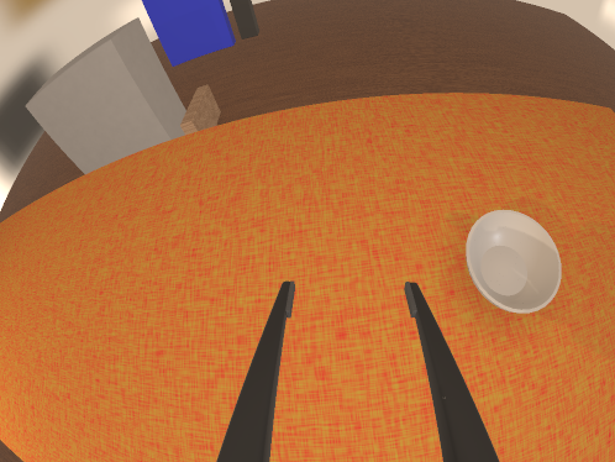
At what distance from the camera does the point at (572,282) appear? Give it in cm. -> 19.5 centimeters.
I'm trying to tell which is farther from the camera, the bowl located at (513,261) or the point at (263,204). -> The point at (263,204).
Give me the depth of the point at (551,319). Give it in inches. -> 7.3 inches.
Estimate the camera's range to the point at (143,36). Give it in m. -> 1.060 meters.
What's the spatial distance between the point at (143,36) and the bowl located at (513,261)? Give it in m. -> 1.702 meters.
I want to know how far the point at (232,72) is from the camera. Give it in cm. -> 193.7 centimeters.
